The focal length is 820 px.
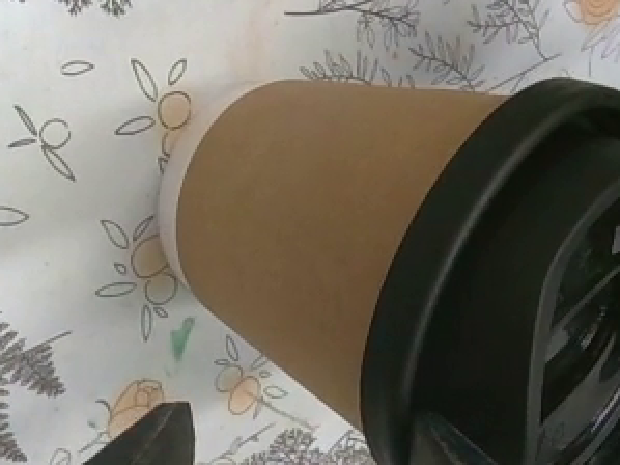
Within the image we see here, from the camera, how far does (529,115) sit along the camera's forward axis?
0.448 ft

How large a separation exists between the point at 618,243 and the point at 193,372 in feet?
0.411

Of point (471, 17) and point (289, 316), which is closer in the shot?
point (289, 316)

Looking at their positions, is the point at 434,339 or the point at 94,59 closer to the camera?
the point at 434,339

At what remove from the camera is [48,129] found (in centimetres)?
18.0

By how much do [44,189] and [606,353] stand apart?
0.125 m

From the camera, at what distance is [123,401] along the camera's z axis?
0.214 metres

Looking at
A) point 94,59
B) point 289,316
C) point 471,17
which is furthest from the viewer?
point 471,17

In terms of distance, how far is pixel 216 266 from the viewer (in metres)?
0.182

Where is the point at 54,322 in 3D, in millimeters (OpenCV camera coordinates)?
(-61, 22, 193)

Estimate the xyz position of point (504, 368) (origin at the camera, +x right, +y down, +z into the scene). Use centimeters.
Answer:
(3.1, 2.1, 12.7)

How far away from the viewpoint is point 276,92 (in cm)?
19.5

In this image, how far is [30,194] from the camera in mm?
180

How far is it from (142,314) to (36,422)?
38mm

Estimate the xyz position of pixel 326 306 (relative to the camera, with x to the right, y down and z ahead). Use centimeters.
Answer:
(0.3, 1.3, 14.6)

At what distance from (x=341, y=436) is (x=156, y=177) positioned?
0.427ft

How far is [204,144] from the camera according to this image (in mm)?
194

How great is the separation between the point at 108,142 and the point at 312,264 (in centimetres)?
6.7

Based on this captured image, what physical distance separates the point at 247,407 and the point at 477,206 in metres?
0.140

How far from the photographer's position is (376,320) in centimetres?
13.5

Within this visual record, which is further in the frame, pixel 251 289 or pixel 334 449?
pixel 334 449

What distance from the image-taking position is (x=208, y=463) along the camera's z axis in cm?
24.3

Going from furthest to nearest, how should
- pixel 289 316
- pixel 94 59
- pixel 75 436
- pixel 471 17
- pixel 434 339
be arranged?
pixel 471 17
pixel 75 436
pixel 94 59
pixel 289 316
pixel 434 339
